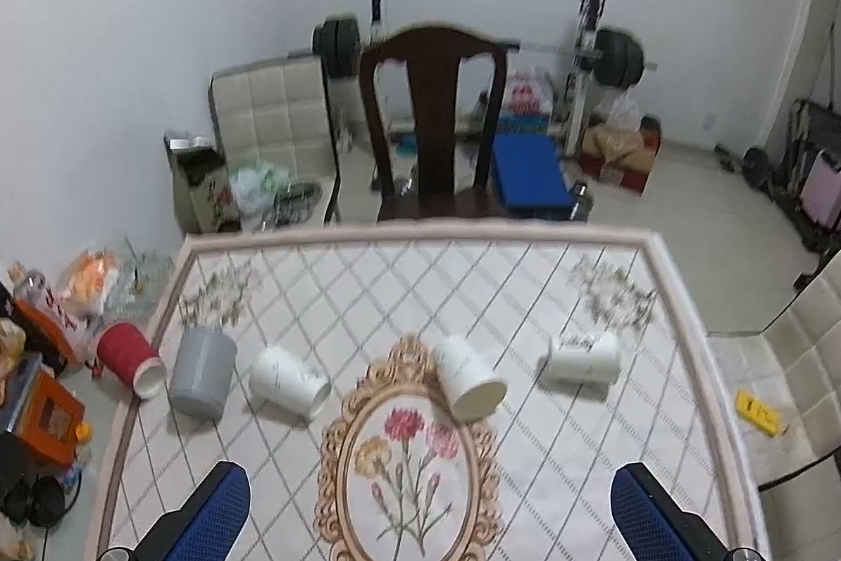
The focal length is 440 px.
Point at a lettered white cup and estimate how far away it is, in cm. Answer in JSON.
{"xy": [474, 389], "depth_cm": 48.8}
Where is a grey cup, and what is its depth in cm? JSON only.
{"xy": [204, 363], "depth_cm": 50.2}
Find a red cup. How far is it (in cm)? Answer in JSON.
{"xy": [125, 350], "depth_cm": 51.7}
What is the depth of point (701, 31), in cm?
162.4
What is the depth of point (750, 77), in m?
1.786
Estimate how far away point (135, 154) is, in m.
0.836
